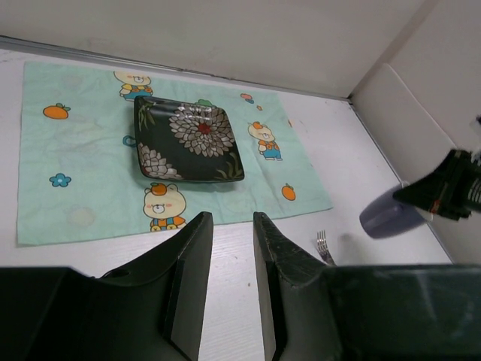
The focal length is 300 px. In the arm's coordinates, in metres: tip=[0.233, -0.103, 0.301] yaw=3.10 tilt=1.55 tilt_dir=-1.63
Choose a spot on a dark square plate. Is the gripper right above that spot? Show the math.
Dark square plate: pixel (186, 142)
Spot straight below the gripper: (143, 330)
Error right in the picture ≈ 0.015 m
Error up in the picture ≈ 0.328 m
Picture right, in the arm's axes = (cos(yaw), sin(yaw)) = (cos(3.10), sin(3.10)) = (-0.999, 0.042)
Picture up, in the arm's axes = (-sin(yaw), cos(yaw)) = (-0.042, -0.999)
Move = error right × picture right + error up × picture up = 0.015 × (-0.999, 0.042) + 0.328 × (-0.042, -0.999) = (-0.029, -0.327) m
Target = tip + move = (0.233, -0.103) + (-0.029, -0.327) = (0.204, -0.430) m
Length of the move = √((-0.029)² + (-0.327)²) = 0.328 m
Lined up (within 0.02 m)? 0.328 ≥ 0.02, so no
